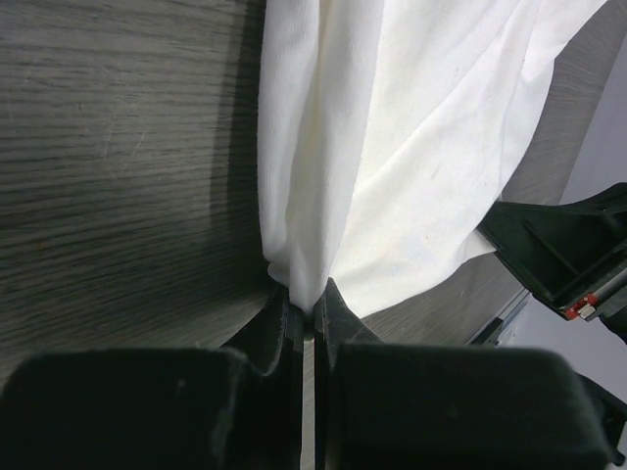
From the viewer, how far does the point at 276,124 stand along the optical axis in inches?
4.28

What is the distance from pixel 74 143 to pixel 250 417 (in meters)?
0.07

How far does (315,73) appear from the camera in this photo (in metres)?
0.11

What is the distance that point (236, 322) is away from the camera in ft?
0.46

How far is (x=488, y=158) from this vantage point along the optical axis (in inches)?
8.58

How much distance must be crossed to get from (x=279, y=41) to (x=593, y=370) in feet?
2.55

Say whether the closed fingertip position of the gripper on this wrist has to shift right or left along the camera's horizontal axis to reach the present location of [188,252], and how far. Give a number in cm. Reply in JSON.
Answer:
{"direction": "left", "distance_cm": 3.3}

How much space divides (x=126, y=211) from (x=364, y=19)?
0.08 meters

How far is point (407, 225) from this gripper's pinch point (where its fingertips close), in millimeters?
60

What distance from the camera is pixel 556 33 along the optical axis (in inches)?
8.86

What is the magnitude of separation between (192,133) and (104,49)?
2.7cm

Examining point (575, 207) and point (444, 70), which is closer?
point (444, 70)

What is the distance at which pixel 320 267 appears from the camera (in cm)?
11.9

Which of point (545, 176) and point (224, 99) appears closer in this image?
point (224, 99)

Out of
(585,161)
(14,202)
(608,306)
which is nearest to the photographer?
(14,202)

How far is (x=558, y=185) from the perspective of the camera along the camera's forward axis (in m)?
0.54

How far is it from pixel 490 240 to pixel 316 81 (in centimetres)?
19.7

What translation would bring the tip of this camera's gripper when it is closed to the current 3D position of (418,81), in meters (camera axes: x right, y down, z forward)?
(0.045, -0.080, 0.004)

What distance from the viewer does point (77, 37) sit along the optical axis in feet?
0.24

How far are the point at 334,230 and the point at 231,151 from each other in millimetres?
38

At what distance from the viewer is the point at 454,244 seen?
22.1 centimetres

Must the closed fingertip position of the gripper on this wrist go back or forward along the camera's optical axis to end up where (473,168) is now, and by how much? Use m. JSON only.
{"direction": "forward", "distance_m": 0.060}

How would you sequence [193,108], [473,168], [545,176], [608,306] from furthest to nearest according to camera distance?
[545,176]
[608,306]
[473,168]
[193,108]

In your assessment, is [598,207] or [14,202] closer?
[14,202]

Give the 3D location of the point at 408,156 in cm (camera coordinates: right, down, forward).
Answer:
(4.1, -3.5, 16.7)

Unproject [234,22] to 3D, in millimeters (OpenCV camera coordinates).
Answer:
(-20, -55, 98)

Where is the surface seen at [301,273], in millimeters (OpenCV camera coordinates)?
(-4, 11, 120)
